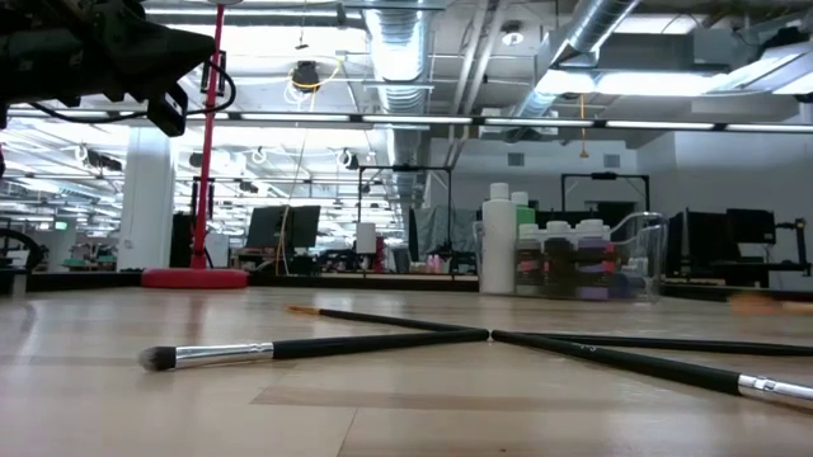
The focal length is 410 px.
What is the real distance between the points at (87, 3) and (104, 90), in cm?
7.0
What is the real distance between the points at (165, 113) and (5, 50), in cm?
12.6
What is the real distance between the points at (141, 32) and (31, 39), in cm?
8.3
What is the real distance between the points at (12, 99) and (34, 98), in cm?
1.8
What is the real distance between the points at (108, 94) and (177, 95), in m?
0.090
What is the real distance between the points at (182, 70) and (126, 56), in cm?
4.3
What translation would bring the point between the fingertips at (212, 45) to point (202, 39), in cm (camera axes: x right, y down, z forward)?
-0.6, -0.2, -0.5
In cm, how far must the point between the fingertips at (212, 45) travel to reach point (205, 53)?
1.0
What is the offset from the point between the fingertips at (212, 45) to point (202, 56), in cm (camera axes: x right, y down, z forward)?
-0.9, 1.0, 0.0
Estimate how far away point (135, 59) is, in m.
0.338
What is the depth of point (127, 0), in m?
0.390
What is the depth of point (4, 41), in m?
0.338
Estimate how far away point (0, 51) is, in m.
0.337
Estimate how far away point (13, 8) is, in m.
0.359
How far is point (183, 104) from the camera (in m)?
0.450
